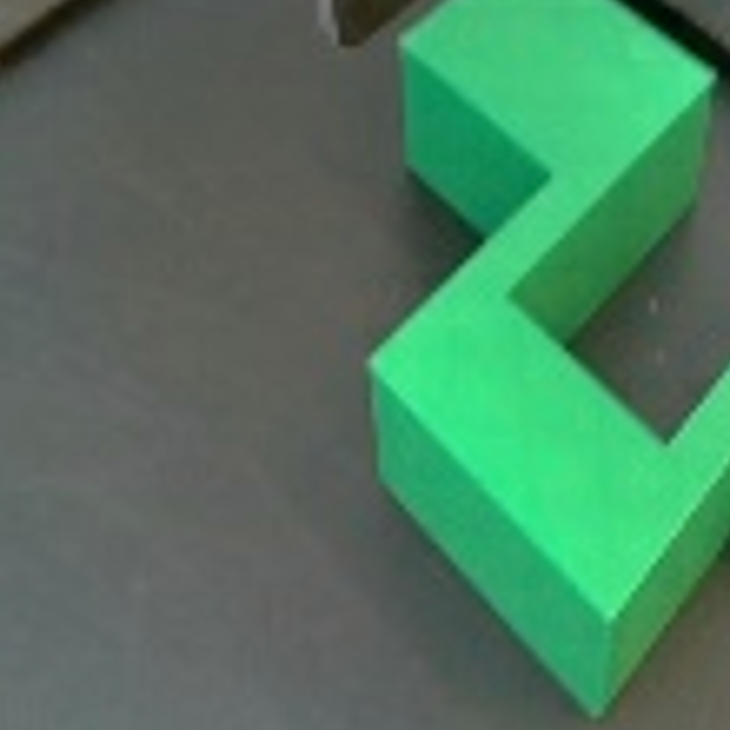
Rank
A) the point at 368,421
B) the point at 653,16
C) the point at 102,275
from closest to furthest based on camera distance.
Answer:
1. the point at 368,421
2. the point at 102,275
3. the point at 653,16

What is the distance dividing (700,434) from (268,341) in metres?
0.103

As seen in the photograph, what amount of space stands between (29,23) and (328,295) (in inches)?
4.42

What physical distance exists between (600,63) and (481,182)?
0.035 metres

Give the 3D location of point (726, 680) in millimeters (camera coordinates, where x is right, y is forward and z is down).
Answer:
(70, 194, 46)

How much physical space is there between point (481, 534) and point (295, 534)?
0.043 meters

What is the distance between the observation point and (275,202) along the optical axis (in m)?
0.267

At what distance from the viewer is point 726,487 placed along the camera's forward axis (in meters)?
0.189

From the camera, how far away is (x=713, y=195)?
0.256 m

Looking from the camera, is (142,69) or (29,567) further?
(142,69)

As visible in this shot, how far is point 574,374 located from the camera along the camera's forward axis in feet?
0.640

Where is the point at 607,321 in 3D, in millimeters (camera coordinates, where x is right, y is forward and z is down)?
(57, 239, -8)

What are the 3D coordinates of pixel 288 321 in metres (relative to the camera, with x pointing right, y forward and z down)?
(-0.017, 0.248, -0.007)

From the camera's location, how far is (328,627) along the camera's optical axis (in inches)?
8.20

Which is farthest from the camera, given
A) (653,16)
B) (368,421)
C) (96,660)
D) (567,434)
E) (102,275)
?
(653,16)

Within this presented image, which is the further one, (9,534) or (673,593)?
(9,534)

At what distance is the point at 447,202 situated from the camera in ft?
0.858

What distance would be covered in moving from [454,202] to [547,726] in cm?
10.5

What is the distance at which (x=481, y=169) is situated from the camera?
24.4 centimetres

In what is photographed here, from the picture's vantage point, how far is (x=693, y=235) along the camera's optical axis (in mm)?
250

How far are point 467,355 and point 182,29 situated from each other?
0.143 metres

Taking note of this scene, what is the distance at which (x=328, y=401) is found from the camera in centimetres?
23.5
